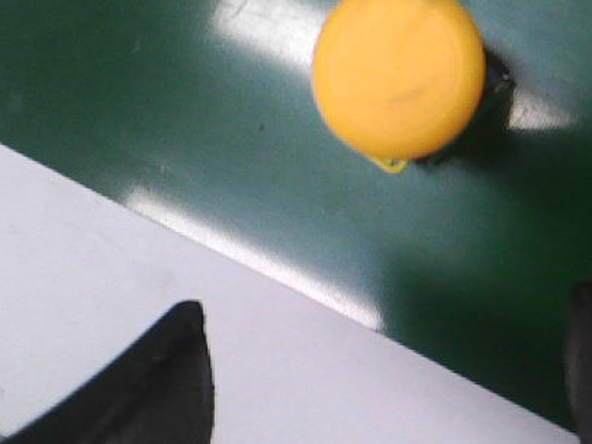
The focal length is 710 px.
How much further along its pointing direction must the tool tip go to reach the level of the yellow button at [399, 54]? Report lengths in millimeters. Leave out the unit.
41
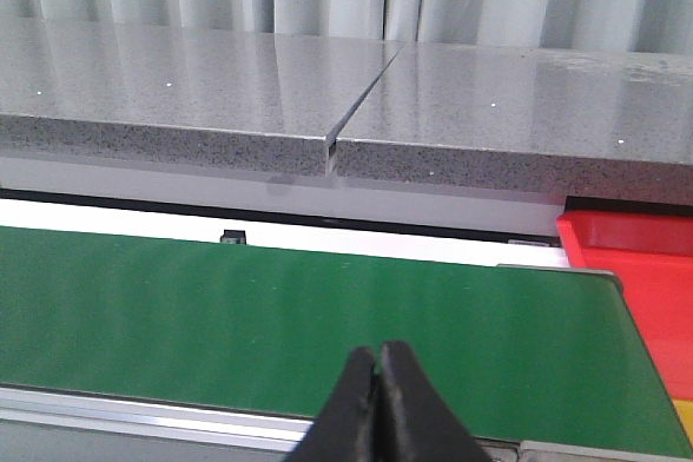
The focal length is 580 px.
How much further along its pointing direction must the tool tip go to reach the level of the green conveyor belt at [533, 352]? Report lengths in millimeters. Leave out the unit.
161
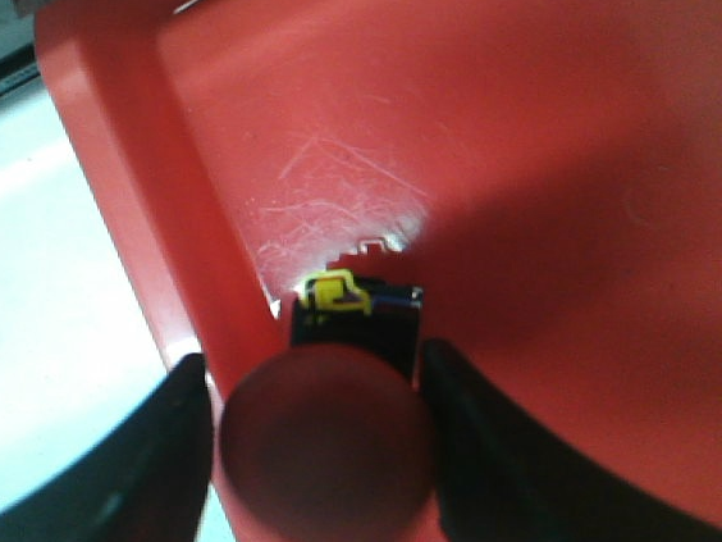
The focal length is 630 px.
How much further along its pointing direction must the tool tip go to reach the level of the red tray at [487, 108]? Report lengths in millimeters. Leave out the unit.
73
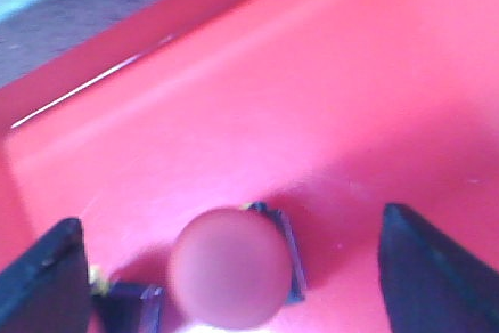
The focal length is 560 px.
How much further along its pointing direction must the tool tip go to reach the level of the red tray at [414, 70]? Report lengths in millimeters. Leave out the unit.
137
